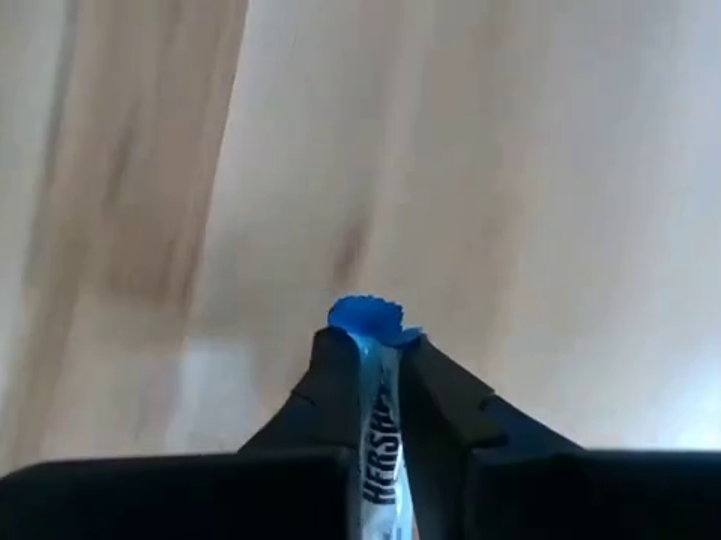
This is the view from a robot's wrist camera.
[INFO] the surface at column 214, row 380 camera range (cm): 13.4
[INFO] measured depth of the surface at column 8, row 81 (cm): 12.1
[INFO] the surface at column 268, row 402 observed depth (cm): 13.7
